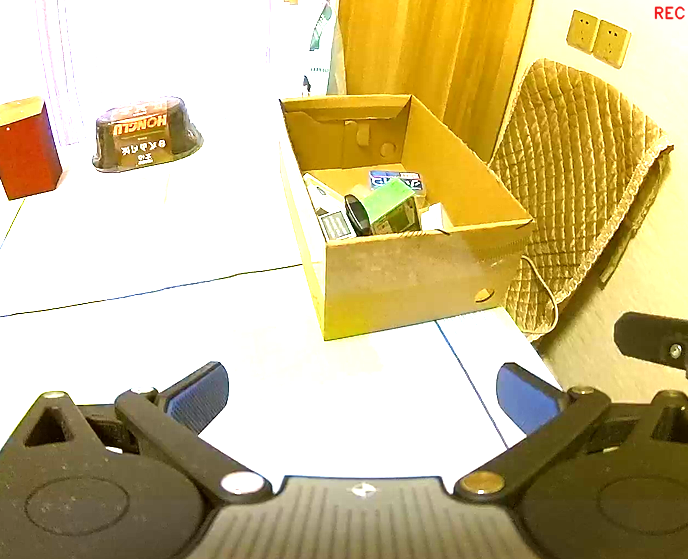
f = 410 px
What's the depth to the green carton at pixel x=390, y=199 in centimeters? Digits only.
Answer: 37
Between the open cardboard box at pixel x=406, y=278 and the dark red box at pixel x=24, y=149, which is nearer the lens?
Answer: open cardboard box
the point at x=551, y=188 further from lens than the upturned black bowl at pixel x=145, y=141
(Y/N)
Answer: Y
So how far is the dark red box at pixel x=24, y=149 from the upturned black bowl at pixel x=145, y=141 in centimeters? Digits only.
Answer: 22
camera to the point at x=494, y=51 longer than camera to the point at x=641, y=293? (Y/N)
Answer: Y
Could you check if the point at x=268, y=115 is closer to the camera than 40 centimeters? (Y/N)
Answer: N
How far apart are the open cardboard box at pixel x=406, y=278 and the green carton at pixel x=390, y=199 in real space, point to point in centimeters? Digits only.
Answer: 8
